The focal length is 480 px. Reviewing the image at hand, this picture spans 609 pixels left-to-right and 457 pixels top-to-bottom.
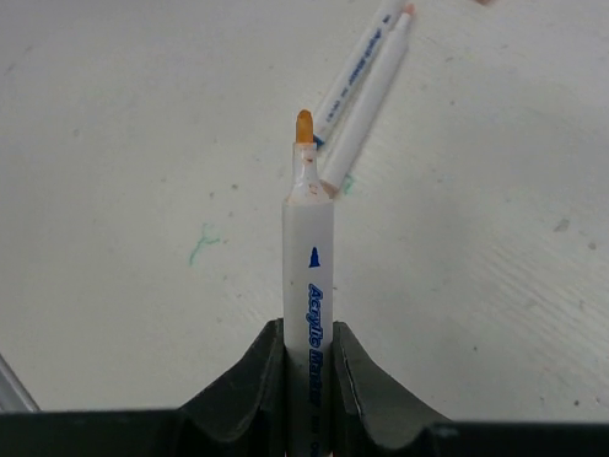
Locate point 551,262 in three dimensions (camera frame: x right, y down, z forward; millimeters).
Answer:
(111, 15, 213)

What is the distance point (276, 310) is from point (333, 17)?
167 mm

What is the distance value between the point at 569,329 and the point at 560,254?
3.3 centimetres

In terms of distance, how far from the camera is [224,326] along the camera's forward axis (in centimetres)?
26.5

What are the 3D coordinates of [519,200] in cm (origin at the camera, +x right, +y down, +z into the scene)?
(10.0, -1.3, 22.3)

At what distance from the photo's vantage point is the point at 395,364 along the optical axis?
0.749ft

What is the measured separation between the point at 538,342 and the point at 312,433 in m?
0.137

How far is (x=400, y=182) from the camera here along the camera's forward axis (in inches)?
9.66

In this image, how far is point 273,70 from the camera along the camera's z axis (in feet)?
0.939

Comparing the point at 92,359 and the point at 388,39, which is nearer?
the point at 388,39

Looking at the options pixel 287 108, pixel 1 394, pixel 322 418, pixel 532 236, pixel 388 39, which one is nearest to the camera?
pixel 322 418

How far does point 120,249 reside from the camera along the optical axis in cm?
30.1

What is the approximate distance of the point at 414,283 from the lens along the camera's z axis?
233 mm

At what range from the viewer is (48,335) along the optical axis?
0.308 metres

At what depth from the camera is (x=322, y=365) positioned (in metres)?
0.116

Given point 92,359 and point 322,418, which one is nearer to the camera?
point 322,418

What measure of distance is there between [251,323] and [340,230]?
70 mm

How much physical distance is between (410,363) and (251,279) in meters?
0.096

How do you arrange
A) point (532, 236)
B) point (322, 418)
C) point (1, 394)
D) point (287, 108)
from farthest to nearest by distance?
point (1, 394) > point (287, 108) > point (532, 236) > point (322, 418)

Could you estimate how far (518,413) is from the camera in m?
0.205

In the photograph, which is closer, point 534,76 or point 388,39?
point 534,76

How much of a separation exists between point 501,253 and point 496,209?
0.069 feet

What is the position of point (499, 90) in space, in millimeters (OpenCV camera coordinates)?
(95, -68, 237)
